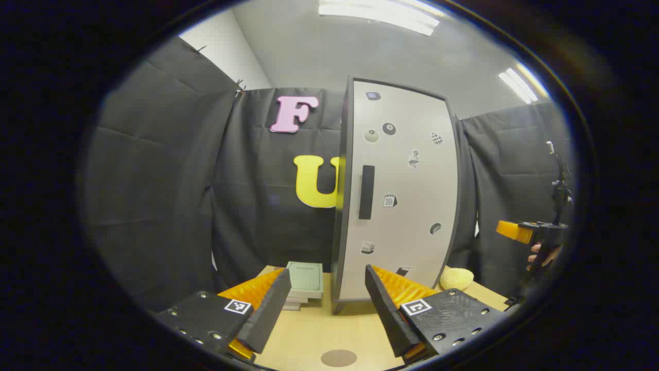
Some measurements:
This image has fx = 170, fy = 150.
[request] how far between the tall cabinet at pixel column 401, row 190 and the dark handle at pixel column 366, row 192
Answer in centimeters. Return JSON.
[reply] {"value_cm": 10.8}
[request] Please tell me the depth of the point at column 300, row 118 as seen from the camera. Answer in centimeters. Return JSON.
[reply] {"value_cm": 92.4}
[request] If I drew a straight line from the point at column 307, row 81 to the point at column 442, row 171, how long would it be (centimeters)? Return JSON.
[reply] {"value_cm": 252.4}
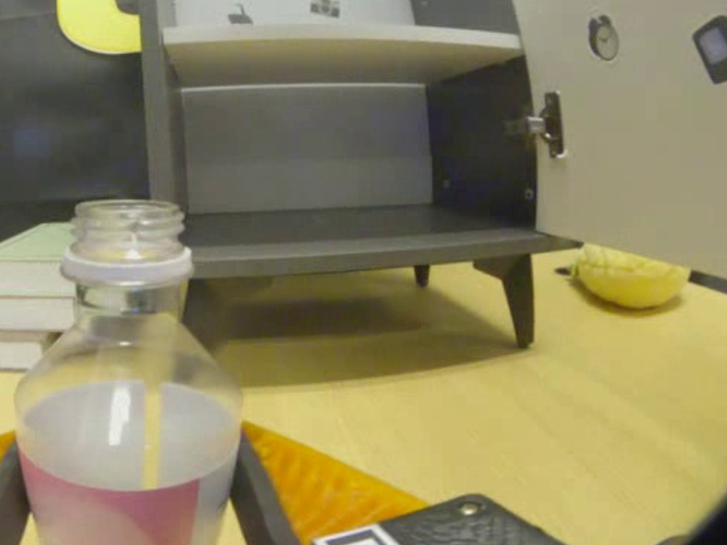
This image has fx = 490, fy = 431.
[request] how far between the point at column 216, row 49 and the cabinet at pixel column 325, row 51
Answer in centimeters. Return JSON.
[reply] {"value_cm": 10.7}
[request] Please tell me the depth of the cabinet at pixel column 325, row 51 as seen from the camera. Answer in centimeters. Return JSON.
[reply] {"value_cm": 41.0}
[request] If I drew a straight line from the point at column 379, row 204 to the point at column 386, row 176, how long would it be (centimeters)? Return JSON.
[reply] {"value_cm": 4.8}
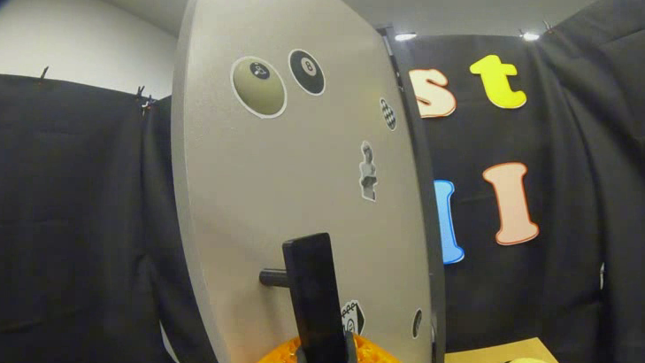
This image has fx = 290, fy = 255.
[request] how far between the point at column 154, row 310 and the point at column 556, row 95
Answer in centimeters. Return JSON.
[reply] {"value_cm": 62.0}
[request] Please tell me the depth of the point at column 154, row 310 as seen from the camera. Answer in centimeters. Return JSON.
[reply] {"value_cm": 34.7}
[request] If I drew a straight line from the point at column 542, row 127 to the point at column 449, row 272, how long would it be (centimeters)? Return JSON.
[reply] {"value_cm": 18.6}
